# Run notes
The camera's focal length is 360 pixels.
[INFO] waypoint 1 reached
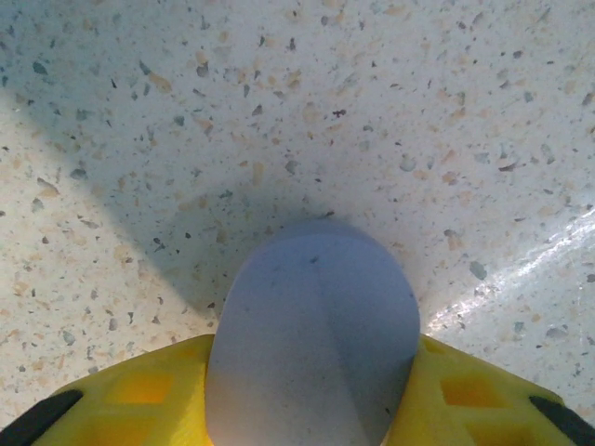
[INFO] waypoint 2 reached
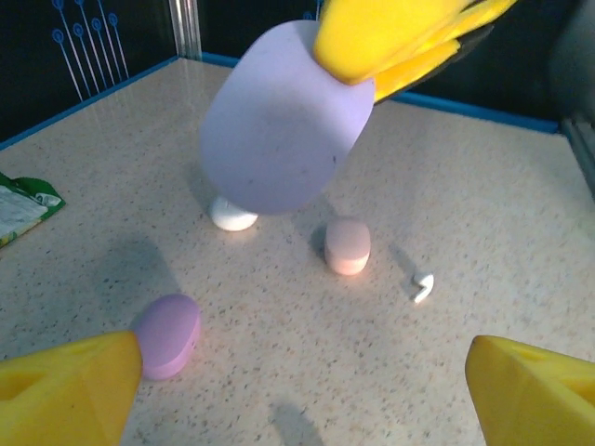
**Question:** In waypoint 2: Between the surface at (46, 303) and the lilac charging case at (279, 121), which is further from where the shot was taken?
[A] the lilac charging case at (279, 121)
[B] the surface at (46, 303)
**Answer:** [B] the surface at (46, 303)

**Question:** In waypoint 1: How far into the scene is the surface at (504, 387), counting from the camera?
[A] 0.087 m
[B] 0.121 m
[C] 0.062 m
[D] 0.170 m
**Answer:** [C] 0.062 m

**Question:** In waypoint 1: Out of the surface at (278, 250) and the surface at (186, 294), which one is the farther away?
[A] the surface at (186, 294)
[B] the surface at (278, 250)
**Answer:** [A] the surface at (186, 294)

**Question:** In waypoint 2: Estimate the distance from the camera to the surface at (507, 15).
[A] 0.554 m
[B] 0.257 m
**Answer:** [A] 0.554 m

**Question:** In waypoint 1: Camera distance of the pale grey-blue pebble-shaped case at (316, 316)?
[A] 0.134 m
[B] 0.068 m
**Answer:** [B] 0.068 m

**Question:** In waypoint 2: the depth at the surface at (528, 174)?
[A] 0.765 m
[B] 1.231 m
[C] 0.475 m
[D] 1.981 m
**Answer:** [C] 0.475 m

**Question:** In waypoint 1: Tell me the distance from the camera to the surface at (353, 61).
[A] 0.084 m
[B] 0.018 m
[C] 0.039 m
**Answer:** [A] 0.084 m

